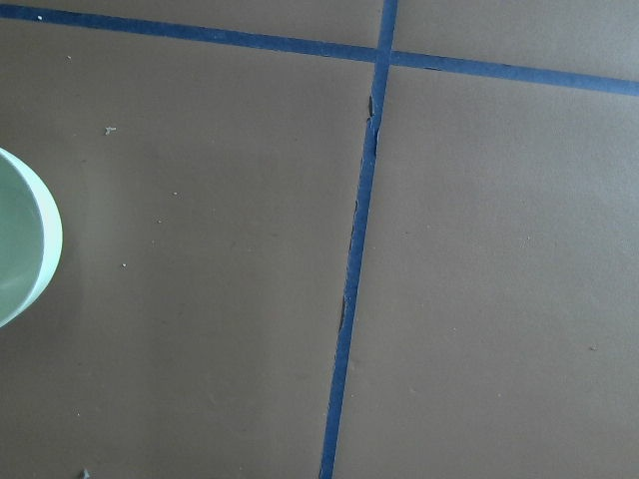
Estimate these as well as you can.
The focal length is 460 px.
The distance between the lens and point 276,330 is 14 inches.
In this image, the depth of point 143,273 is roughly 14 inches.
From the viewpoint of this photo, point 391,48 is 13 inches away.
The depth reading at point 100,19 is 13 inches.
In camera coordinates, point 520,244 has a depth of 13 inches.
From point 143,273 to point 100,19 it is 7 inches.
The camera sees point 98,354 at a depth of 14 inches.
